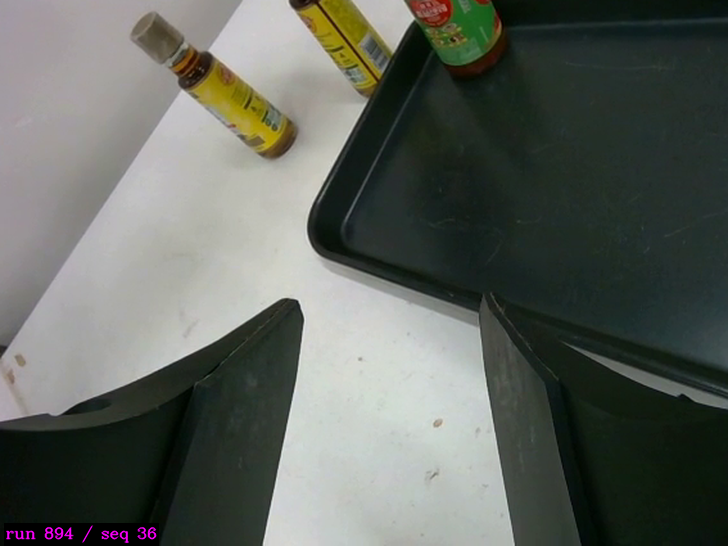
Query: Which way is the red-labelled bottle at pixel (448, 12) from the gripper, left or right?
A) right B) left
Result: A
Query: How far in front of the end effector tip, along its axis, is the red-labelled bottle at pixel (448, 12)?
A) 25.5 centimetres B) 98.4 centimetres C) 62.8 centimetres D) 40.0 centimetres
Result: A
